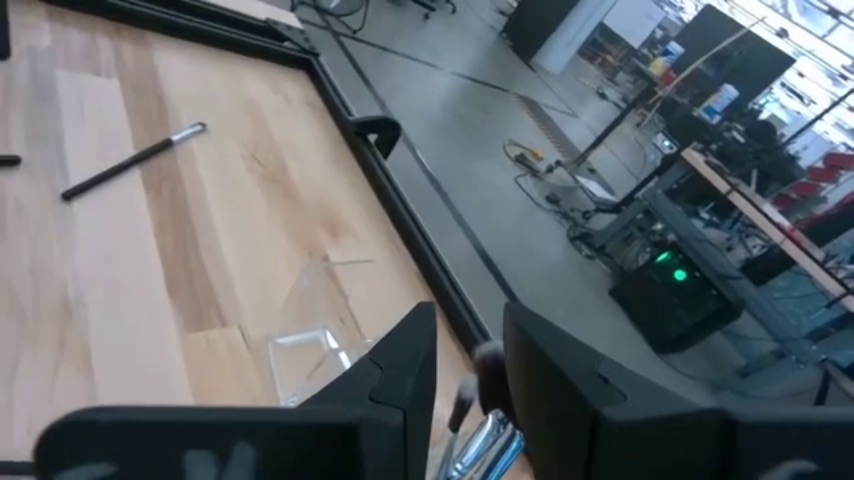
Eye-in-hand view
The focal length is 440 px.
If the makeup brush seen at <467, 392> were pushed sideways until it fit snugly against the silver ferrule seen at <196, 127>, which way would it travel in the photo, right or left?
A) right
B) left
B) left
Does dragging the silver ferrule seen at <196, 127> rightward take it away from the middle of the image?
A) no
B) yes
A) no
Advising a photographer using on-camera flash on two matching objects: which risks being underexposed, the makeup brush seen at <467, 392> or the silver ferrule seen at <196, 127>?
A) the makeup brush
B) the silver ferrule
B) the silver ferrule
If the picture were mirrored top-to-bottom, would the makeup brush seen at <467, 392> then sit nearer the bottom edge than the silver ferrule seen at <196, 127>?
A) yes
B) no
B) no
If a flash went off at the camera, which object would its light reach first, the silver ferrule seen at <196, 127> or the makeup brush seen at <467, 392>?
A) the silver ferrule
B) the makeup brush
B) the makeup brush
